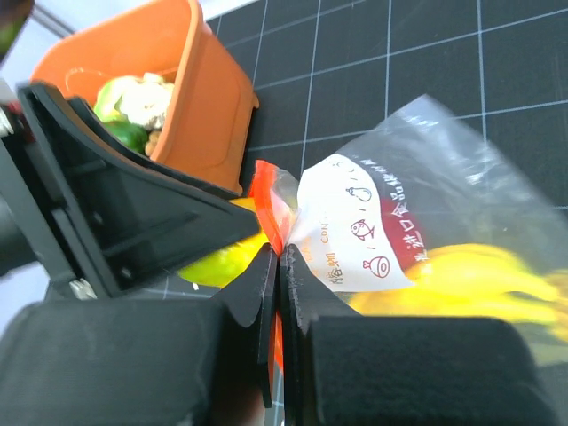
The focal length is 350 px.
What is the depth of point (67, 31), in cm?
75.1
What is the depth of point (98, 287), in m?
0.156
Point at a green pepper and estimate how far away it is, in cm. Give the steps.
Pixel: (133, 137)
Edge pixels: (107, 123), (145, 142)
Size in pixels = √((145 − 107)² + (142 − 123)²) = 42 px
Real size ≈ 5.8 cm
Distance from the camera = focal length × real size ÷ size in pixels = 350 × 5.8 ÷ 42 = 48.3 cm
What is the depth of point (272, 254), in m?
0.126
